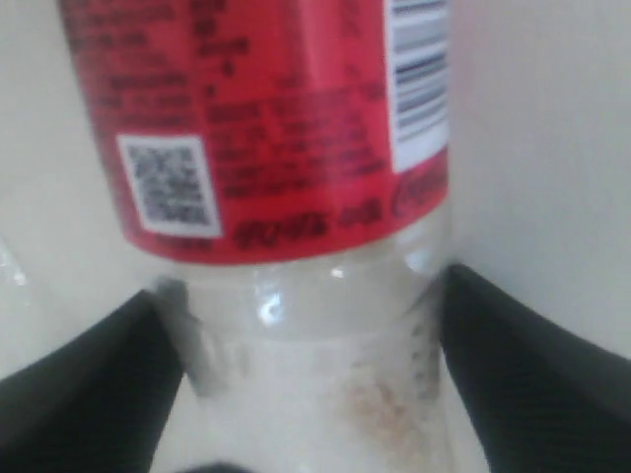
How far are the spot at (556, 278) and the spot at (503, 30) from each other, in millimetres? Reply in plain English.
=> The distance from the spot at (556, 278) to the spot at (503, 30) is 59 mm.
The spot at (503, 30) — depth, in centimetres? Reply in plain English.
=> The range from the camera to the spot at (503, 30) is 10.3 cm.
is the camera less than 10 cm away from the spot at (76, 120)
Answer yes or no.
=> no
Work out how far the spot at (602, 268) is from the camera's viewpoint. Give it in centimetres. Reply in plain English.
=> Relative to the camera, the spot at (602, 268) sits at a depth of 11.2 cm.
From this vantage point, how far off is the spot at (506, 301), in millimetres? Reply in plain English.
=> The spot at (506, 301) has a depth from the camera of 103 mm.
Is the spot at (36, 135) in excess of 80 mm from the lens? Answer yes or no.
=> yes
